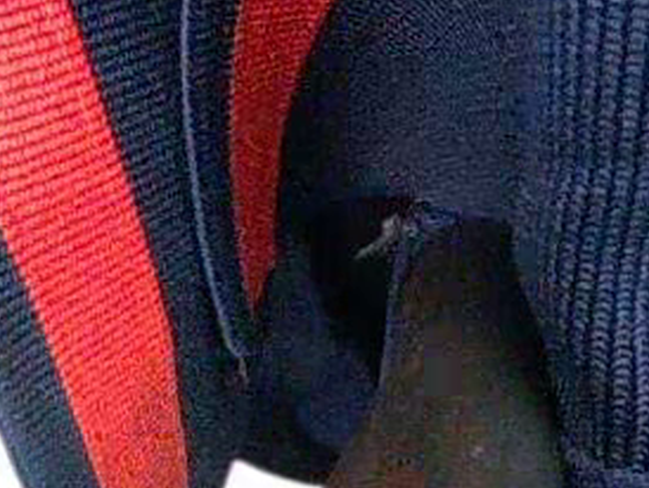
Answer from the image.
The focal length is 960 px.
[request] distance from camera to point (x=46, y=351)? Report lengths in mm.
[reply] Roughly 93 mm from the viewpoint.
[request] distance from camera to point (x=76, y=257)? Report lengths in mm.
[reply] Roughly 91 mm from the viewpoint.
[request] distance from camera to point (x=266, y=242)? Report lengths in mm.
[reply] Roughly 113 mm from the viewpoint.
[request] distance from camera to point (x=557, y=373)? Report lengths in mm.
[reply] Roughly 62 mm from the viewpoint.
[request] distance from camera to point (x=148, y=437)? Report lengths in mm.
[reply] Roughly 111 mm from the viewpoint.
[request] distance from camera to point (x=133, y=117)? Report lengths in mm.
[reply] Roughly 89 mm from the viewpoint.
